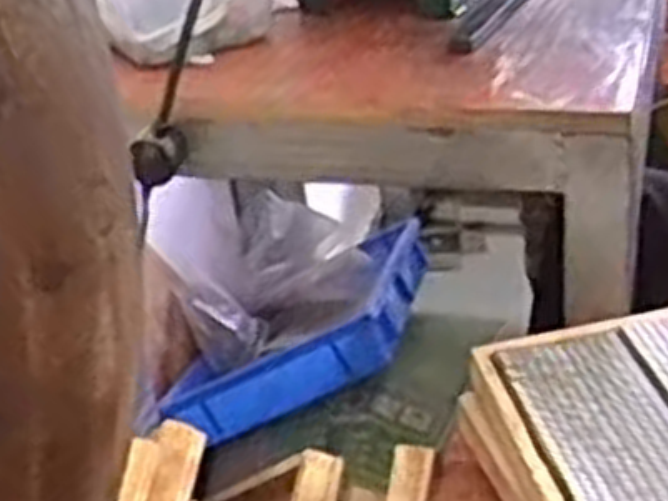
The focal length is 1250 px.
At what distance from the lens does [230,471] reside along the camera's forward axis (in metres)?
1.329

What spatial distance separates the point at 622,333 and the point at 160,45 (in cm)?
39.8

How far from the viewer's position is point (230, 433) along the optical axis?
1.271 m

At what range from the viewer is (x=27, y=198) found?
174 millimetres

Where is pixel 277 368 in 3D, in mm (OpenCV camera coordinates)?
(-53, 116, 1237)

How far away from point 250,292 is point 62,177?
4.101 feet

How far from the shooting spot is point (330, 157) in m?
0.916

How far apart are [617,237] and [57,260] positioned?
76.1 centimetres

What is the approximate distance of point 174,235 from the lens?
1.370 m

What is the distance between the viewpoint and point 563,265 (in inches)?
36.68

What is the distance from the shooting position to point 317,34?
1.033 metres

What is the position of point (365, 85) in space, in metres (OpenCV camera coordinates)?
(0.025, -0.118, 0.934)

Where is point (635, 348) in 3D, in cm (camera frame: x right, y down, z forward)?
(20.4, 6.6, 83.0)

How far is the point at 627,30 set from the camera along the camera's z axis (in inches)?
37.96

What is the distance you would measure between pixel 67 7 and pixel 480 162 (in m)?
0.729

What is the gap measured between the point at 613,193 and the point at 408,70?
0.585 ft

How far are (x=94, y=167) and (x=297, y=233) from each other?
136.5 cm

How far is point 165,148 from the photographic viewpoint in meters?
0.926

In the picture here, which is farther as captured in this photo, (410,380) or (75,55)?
(410,380)
